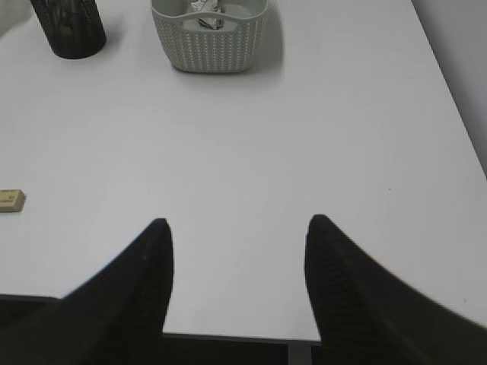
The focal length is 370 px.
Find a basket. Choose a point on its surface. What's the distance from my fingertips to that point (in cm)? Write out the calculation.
Where the fingertips would meet: pixel (241, 246), depth ~ 12.1 cm
Basket: pixel (195, 49), depth ~ 46.9 cm
Forward = object depth - fingertip depth = 46.9 - 12.1 = 34.8 cm
Right of the fingertips ~ -6.1 cm
Down from the fingertips ~ -17.5 cm
Straight-line distance = sqrt(forward**2 + right**2 + down**2) = sqrt(34.8**2 + (-6.1)**2 + (-17.5)**2) = 39.4 cm
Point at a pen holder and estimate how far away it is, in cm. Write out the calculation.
Location: (71, 24)
Edge pixels: (45, 32), (99, 16)
Span in the image = sqrt((99 - 45)**2 + (32 - 16)**2) = 56 px
Real span ~ 7.3 cm
Distance from the camera = focal length * real span / span in the image = 370 * 7.3 / 56 = 48.2 cm
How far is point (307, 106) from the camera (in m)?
0.478
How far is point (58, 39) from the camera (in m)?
0.504
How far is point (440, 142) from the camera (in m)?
0.444
